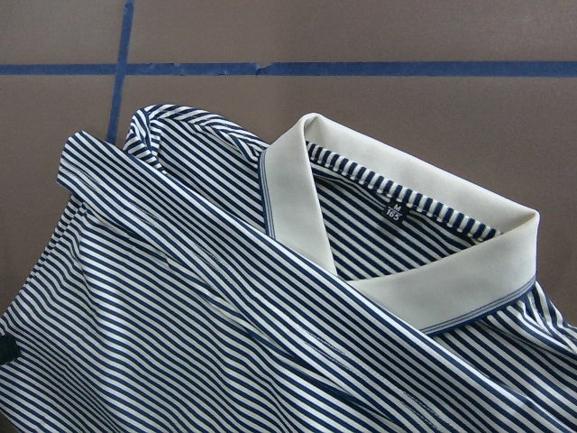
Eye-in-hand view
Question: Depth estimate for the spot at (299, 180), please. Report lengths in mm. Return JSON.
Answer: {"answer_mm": 280}

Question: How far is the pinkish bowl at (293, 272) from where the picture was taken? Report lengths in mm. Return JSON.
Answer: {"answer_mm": null}

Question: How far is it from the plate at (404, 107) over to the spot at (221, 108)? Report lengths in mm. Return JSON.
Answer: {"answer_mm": null}

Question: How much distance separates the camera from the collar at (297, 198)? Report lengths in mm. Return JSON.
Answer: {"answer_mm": 280}

